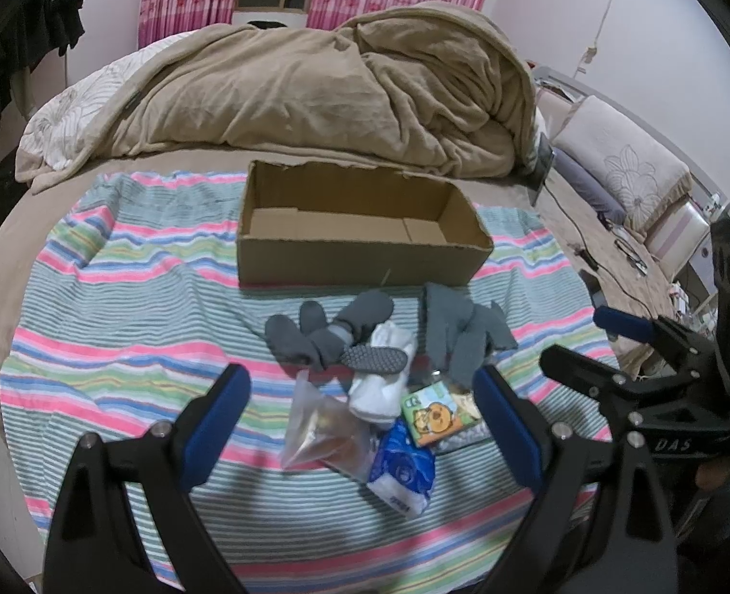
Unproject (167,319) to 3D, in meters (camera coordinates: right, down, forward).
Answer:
(-0.173, 0.021, 0.216)

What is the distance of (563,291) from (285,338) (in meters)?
0.420

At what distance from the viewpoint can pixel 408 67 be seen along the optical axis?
1.514 ft

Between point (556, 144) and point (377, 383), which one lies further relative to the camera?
point (556, 144)

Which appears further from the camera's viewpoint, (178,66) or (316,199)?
(178,66)

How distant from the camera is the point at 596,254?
0.623 meters

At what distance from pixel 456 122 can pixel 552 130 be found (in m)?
1.330

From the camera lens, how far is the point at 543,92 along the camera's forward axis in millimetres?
1277

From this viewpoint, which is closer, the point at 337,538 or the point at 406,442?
the point at 337,538

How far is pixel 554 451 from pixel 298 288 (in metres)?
0.254

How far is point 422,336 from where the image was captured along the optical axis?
27.8 centimetres

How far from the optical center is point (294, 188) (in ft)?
1.042

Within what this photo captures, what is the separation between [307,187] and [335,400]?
0.237 metres

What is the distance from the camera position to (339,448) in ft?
0.627

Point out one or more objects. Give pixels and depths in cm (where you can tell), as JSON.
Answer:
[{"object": "rumpled beige blanket", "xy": [323, 88], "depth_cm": 43.3}, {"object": "open cardboard box", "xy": [362, 262], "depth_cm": 26.8}, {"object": "blue tissue pack", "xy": [403, 469], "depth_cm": 19.5}, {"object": "cartoon tissue pack", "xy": [431, 414], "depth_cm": 22.4}, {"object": "white sock", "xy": [381, 387], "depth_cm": 20.9}, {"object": "clear plastic bag", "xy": [323, 430]}]

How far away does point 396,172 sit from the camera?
32.9cm

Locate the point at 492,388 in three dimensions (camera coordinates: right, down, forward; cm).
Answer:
(4.6, 3.3, 9.7)

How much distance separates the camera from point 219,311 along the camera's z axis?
233 millimetres
